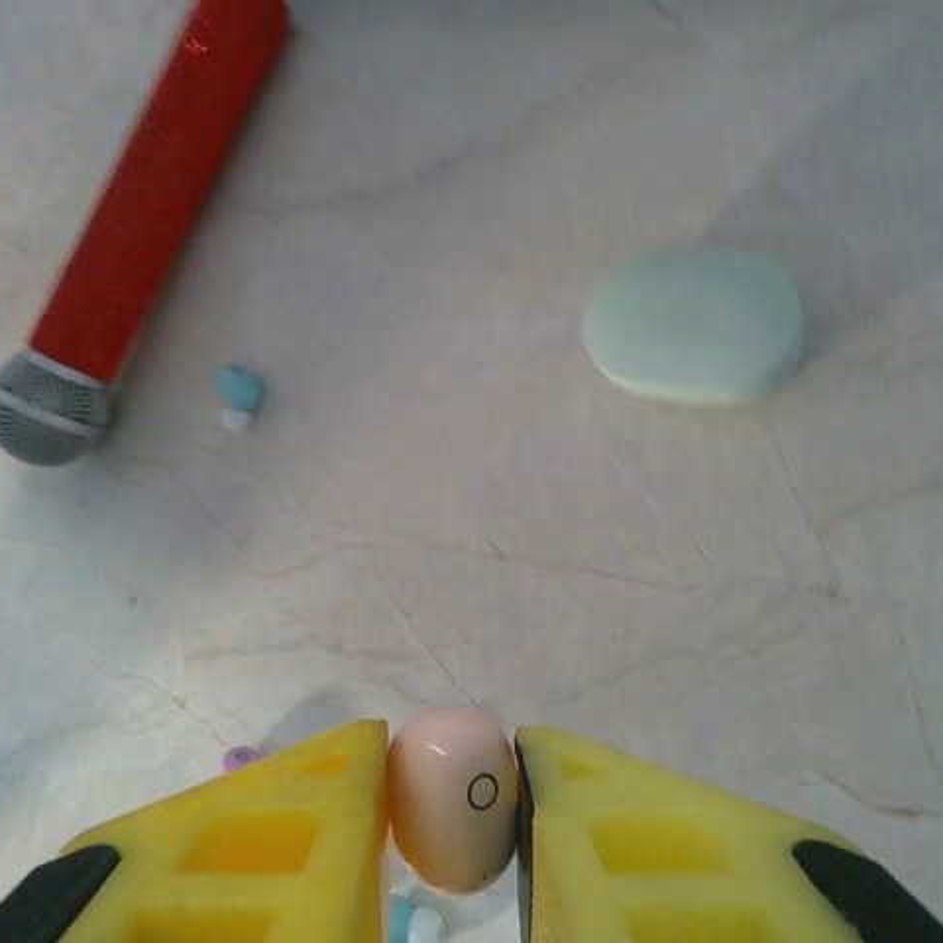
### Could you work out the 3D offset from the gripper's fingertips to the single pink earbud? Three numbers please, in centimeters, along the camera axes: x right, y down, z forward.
(0.0, -0.1, -1.0)

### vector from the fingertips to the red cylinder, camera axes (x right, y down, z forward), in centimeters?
(-12.8, -15.0, 23.9)

